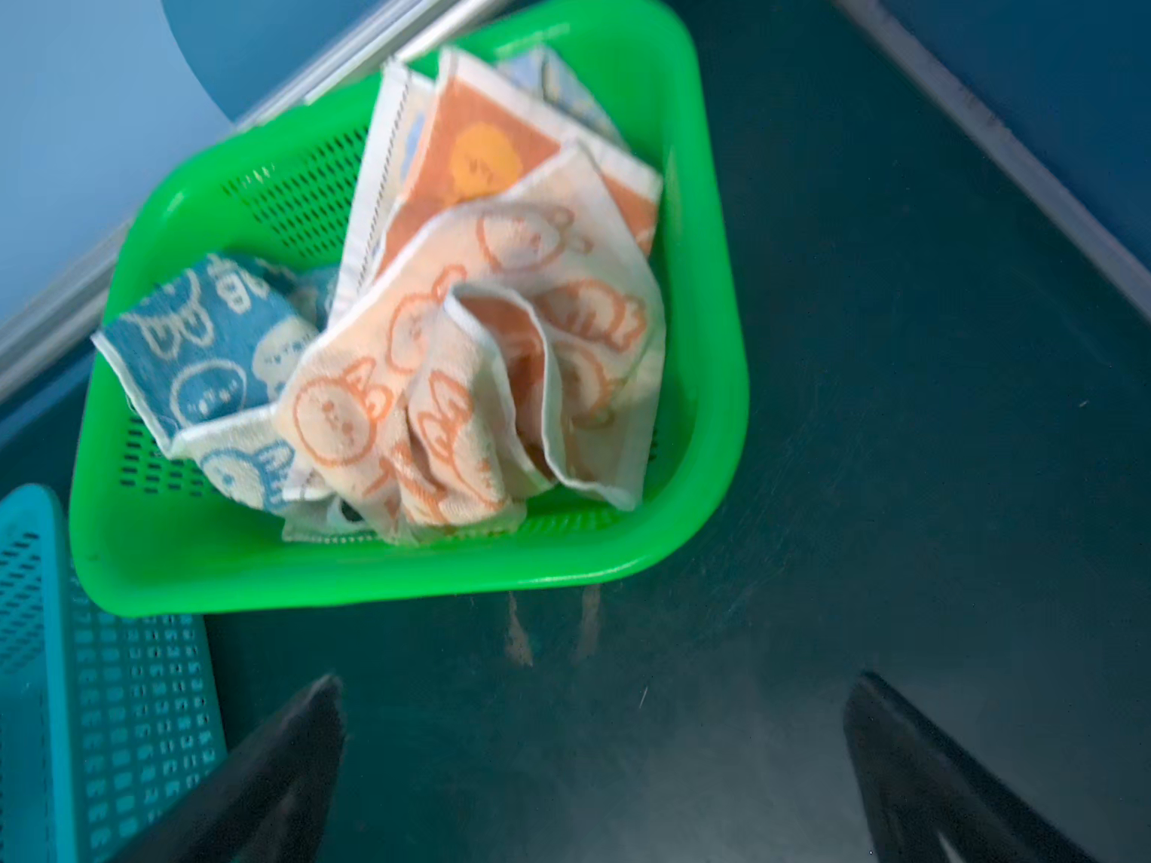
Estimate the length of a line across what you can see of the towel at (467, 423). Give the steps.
True size ≈ 19.0 cm
Opposite edges: (365, 520), (644, 256)
Apparent size = √((644 - 365)² + (520 - 256)²) = 384 px
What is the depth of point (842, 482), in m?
0.252
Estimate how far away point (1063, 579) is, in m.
0.215
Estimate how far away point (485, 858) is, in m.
0.265
